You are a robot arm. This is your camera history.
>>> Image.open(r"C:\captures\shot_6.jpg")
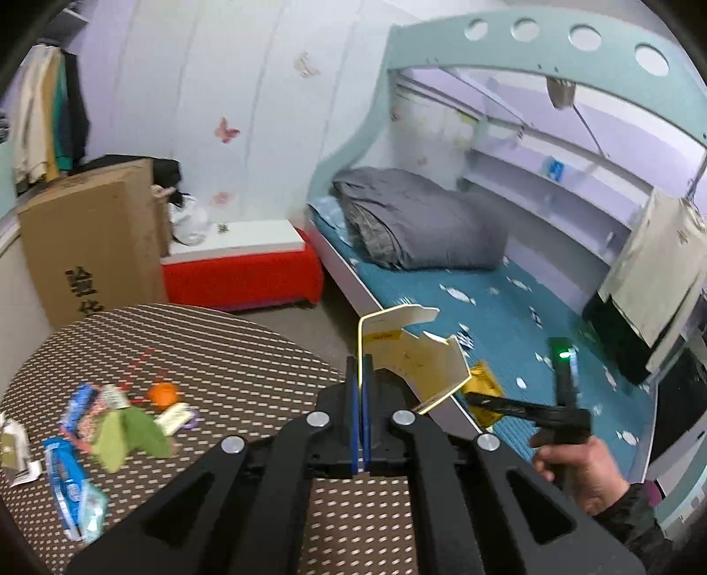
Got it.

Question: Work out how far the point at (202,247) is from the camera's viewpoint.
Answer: 106.2 cm

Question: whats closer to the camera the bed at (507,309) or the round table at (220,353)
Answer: the round table

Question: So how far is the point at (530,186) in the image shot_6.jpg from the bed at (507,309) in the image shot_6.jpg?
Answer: 89.8 cm

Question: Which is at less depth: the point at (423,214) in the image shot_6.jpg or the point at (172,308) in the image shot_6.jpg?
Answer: the point at (172,308) in the image shot_6.jpg

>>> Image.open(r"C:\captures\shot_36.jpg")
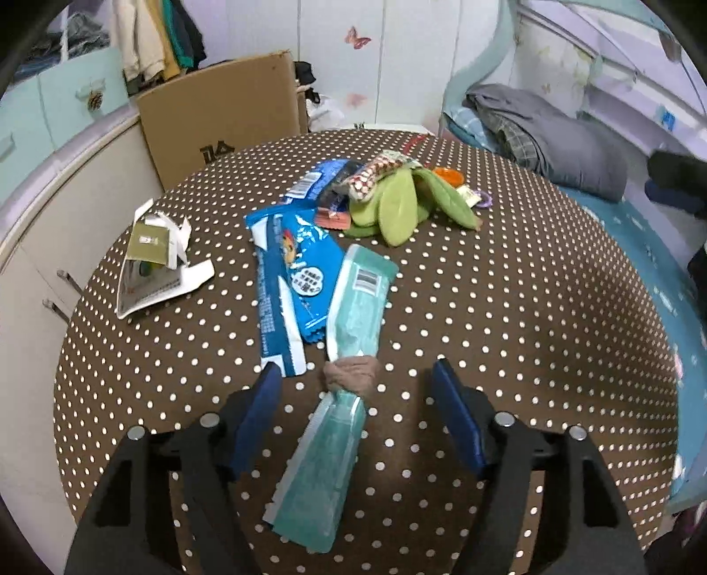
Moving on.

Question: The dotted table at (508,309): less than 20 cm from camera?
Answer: yes

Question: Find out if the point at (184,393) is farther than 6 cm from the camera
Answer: yes

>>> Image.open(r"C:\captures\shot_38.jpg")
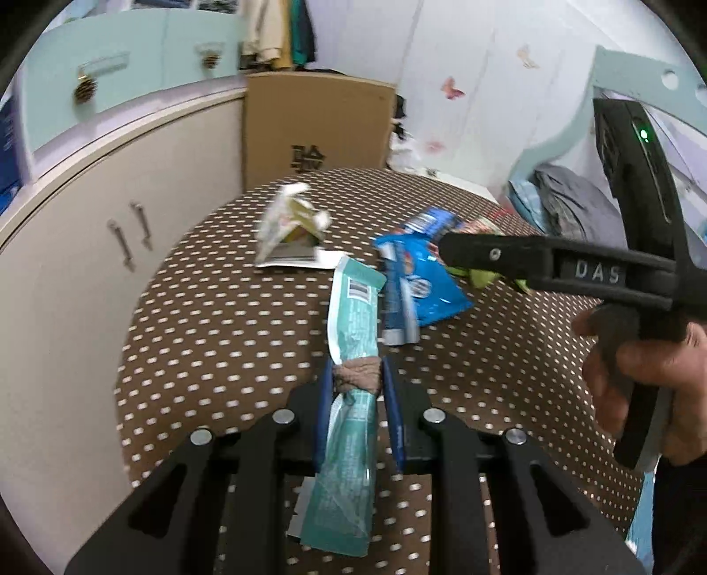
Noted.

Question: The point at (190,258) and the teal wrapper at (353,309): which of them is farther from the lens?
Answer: the point at (190,258)

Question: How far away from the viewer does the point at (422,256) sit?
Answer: 22.8 cm

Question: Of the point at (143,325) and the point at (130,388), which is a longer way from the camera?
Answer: the point at (143,325)

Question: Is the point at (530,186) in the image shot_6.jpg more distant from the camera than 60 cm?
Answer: yes

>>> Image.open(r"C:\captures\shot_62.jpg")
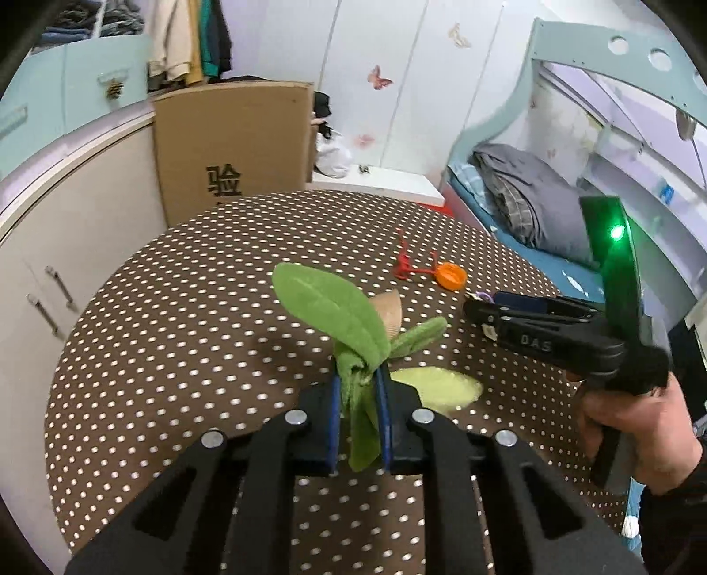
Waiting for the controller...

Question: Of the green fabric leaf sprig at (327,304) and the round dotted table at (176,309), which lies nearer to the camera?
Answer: the green fabric leaf sprig

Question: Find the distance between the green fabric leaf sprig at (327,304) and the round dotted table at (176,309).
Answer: 15.0 cm

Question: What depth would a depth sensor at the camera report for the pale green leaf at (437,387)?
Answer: 14.2 cm

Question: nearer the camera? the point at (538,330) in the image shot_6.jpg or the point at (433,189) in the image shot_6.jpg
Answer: the point at (538,330) in the image shot_6.jpg

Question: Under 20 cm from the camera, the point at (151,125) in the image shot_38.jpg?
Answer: no

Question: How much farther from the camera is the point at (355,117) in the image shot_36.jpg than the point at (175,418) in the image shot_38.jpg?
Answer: 109.8 cm

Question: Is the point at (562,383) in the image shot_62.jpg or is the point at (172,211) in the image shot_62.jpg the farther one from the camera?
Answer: the point at (172,211) in the image shot_62.jpg

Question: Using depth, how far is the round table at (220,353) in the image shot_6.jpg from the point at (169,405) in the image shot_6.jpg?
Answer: 9.6 cm

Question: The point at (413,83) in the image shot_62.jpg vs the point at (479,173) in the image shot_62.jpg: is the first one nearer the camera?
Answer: yes

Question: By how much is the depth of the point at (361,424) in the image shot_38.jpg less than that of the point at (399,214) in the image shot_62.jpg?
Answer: 24.1 cm

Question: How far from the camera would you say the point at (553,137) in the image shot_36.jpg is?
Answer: 75.1 cm

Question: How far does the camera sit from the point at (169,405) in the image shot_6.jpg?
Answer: 21.3 cm

